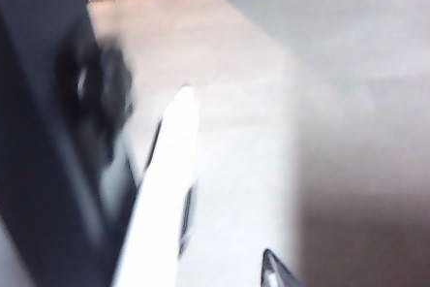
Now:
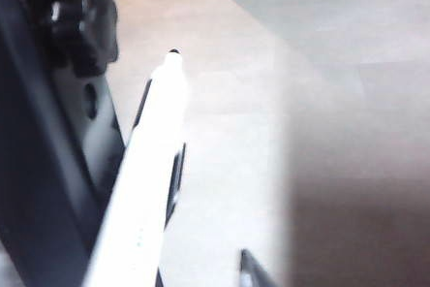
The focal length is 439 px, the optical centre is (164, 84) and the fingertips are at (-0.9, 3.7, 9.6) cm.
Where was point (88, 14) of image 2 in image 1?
[108, 85]
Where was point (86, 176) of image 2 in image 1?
[103, 217]
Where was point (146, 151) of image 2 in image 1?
[160, 190]
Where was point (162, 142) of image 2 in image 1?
[174, 179]
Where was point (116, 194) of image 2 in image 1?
[131, 236]
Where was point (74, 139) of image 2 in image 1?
[93, 184]
